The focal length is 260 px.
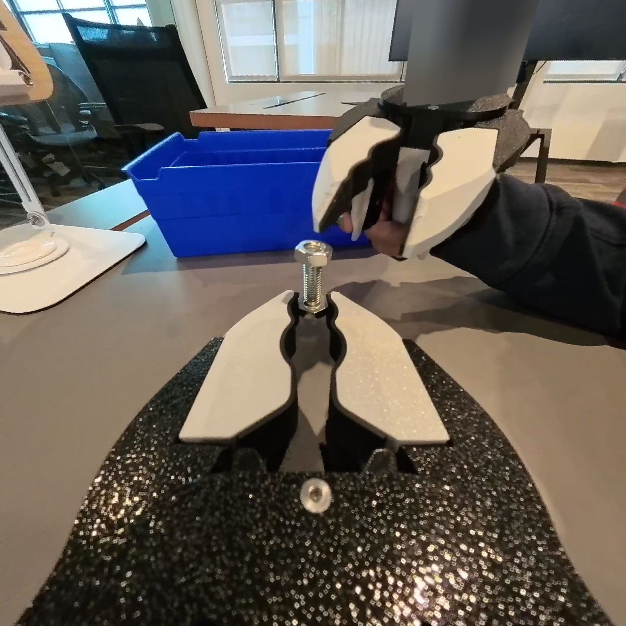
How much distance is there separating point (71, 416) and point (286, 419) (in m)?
0.192

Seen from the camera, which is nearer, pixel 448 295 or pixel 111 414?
pixel 111 414

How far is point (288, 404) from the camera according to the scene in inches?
2.81

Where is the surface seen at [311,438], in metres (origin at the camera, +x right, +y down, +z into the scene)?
(-0.001, 0.079, 0.165)

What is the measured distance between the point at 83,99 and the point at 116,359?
3715 mm

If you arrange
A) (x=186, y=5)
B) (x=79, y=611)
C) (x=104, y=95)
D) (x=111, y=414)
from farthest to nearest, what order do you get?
(x=186, y=5) > (x=104, y=95) > (x=111, y=414) > (x=79, y=611)

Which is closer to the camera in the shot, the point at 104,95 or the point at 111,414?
the point at 111,414

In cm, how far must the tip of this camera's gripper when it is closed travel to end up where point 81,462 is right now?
16.8

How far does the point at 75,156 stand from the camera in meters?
2.563

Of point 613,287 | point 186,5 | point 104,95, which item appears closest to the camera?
point 613,287

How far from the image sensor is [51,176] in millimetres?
2577

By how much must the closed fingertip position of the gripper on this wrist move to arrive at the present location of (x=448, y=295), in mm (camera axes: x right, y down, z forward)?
(140, -9, 128)

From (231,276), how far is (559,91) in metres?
4.278

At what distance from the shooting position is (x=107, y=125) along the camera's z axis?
2.577 m

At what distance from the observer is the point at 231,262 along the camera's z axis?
32.2cm

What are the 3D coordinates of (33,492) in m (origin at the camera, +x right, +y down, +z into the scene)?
(-0.153, 0.098, 0.144)

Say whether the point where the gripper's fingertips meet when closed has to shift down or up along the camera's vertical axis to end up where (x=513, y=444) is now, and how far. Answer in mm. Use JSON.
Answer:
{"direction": "down", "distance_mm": 91}

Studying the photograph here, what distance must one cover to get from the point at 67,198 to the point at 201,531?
3.411 metres

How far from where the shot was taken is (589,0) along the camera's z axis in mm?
1671

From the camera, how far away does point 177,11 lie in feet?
9.513

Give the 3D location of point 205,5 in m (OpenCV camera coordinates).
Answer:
(-1.236, -3.539, 3.022)

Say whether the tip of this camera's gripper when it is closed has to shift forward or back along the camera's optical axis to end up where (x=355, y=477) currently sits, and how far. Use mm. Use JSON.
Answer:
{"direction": "back", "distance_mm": 92}

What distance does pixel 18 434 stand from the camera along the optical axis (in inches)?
6.59

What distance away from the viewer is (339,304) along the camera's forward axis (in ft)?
0.379

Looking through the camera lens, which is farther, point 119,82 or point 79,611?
point 119,82

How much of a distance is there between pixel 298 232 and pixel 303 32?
13.693ft

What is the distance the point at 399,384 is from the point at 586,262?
23.3 cm
